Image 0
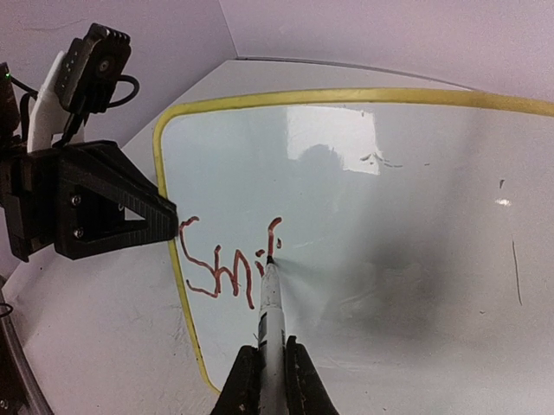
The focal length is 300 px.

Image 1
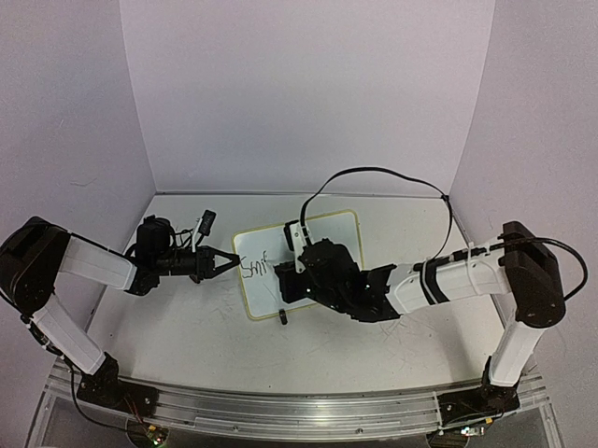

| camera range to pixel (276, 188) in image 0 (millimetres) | 130 |
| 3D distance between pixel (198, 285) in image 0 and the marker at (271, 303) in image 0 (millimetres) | 68 |
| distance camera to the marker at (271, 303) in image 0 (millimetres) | 116 |
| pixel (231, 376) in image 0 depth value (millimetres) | 72 |
